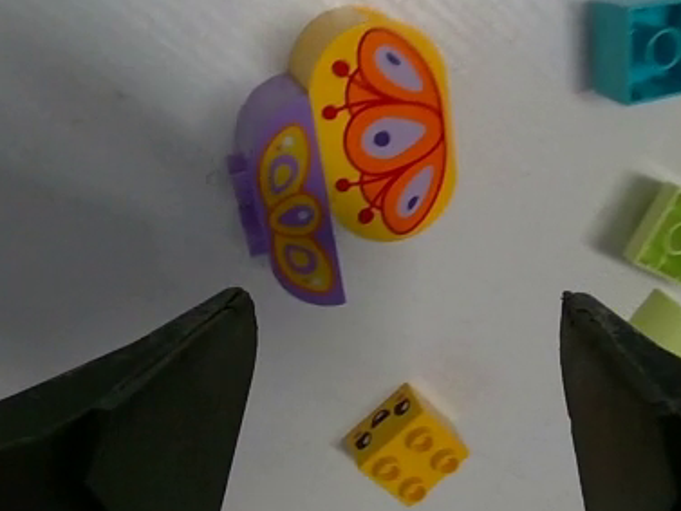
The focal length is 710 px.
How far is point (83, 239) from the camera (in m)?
0.209
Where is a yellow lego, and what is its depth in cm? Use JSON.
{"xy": [405, 446], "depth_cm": 25.7}
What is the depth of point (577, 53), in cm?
24.1
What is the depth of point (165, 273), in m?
0.221
